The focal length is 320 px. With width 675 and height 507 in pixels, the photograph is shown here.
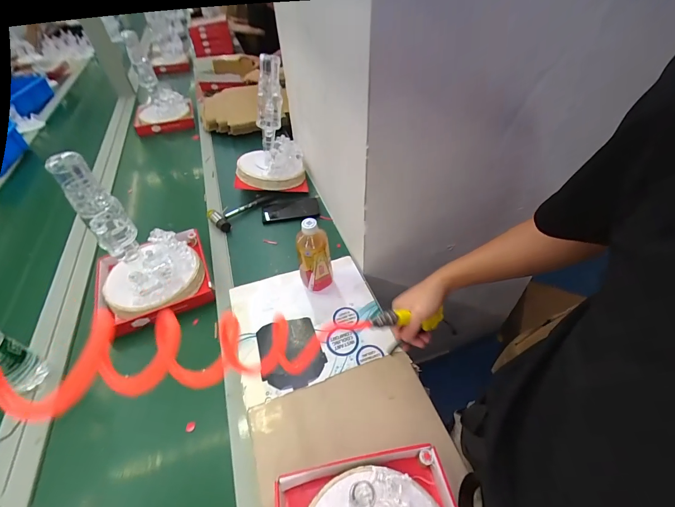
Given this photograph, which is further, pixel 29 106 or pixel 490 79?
pixel 29 106

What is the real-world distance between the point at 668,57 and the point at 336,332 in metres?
0.817

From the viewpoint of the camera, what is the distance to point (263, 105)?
2.799 ft

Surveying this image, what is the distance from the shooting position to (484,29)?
43.1 centimetres

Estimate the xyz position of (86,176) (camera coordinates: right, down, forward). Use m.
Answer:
(-0.441, -0.135, 0.557)

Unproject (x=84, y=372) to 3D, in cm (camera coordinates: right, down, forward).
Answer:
(-17.1, 8.0, 21.4)

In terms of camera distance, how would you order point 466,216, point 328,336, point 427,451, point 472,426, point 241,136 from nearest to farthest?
point 472,426, point 427,451, point 328,336, point 466,216, point 241,136

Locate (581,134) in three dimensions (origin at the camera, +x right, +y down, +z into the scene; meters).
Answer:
(0.507, -0.247, 0.660)

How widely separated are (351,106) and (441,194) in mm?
343

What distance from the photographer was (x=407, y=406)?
0.555 m

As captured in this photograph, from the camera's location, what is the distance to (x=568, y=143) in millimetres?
671

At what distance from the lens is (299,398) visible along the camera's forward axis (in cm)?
56.5

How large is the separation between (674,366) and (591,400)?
93mm

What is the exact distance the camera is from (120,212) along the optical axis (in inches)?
24.68

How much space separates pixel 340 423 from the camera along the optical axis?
53.7 centimetres

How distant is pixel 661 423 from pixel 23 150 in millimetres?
1966

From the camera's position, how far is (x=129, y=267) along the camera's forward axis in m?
0.687

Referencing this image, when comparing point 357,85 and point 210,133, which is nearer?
point 357,85

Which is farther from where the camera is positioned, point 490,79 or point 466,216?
point 466,216

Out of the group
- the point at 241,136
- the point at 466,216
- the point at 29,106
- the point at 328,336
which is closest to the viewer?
the point at 328,336

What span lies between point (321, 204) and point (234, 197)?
26.6 cm

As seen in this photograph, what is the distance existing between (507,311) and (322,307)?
850 mm

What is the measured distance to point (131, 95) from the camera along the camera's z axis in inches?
64.63
